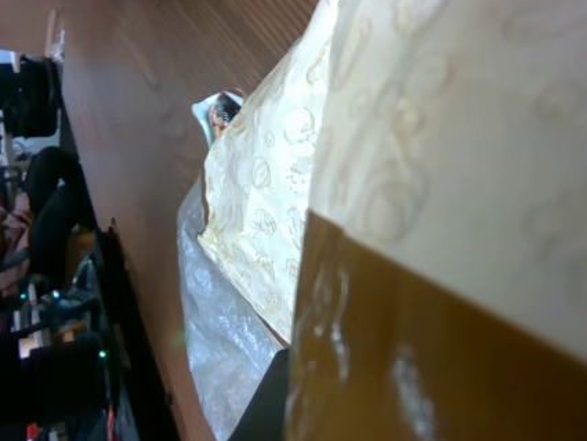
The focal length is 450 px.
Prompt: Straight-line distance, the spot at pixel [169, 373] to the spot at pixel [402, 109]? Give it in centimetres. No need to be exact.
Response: 30 centimetres

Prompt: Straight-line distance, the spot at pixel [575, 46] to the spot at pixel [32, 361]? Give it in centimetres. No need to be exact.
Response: 40 centimetres

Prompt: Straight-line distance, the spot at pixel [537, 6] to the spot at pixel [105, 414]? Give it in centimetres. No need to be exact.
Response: 42 centimetres

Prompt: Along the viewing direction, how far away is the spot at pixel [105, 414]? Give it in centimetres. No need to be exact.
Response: 39 centimetres

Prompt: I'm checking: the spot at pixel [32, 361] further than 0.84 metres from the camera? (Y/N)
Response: N

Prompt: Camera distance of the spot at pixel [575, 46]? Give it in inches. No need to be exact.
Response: 4 inches

